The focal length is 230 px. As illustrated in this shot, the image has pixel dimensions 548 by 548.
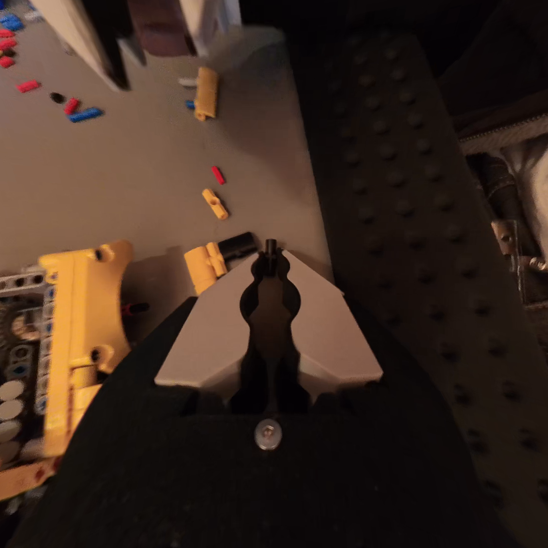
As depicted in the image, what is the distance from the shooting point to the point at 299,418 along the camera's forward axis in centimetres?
5.3

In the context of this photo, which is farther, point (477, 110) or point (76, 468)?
point (477, 110)

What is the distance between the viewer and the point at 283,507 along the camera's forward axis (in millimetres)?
40

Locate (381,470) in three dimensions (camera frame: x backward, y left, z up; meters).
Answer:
(-0.045, -0.021, -0.038)

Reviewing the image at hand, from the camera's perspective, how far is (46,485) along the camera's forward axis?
0.090 metres

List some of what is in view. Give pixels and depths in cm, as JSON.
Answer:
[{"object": "small black pin", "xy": [270, 245], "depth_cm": 15.0}, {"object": "yellow lego model", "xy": [83, 311], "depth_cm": 10.4}, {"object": "yellow panel", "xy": [206, 93], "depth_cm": 19.2}, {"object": "small yellow connector", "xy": [215, 203], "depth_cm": 17.0}, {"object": "red pin", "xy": [218, 175], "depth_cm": 17.4}, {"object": "black perforated plate", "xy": [400, 178], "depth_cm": 15.5}]

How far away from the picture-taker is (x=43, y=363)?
0.102 metres

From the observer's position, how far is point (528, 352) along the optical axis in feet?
0.404

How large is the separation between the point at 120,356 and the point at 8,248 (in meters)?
0.133

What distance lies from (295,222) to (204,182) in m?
0.077

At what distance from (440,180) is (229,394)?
178 millimetres

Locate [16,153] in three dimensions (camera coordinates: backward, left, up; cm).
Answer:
(-17.9, 20.0, 9.4)

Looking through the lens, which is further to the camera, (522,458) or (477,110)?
(477,110)

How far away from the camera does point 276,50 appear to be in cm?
21.6

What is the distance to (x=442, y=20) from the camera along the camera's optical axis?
179 millimetres

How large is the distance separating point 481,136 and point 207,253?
0.768ft

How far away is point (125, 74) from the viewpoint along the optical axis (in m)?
0.067

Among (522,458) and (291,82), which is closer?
(522,458)
